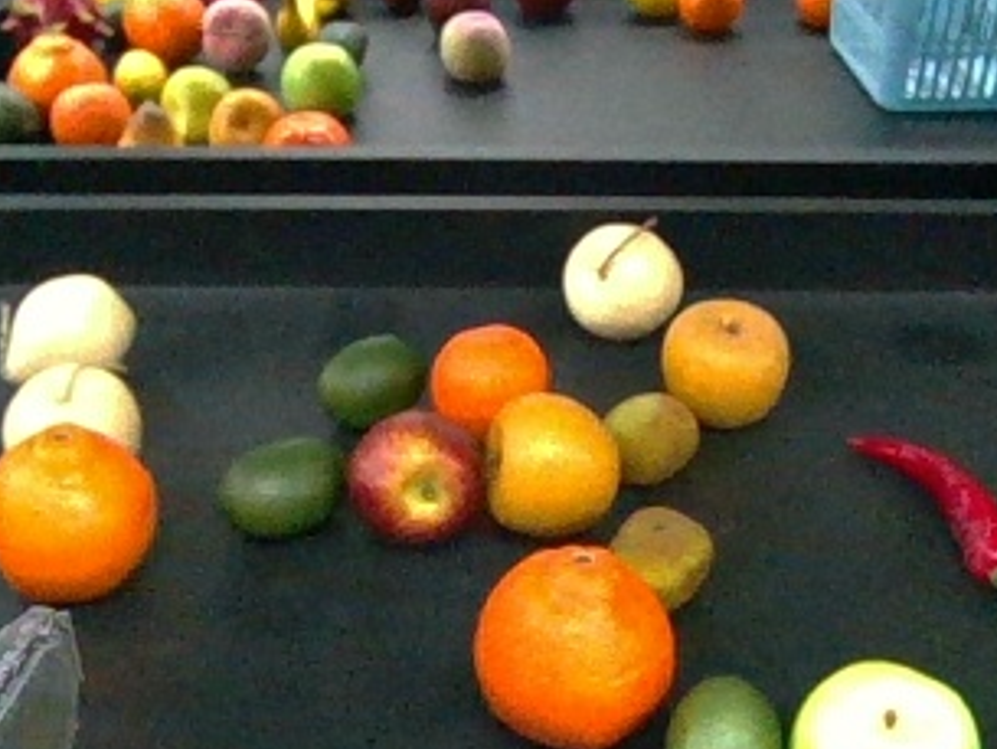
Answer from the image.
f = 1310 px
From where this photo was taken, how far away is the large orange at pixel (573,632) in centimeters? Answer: about 61.7cm
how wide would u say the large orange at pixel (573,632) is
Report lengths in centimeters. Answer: about 9.6cm
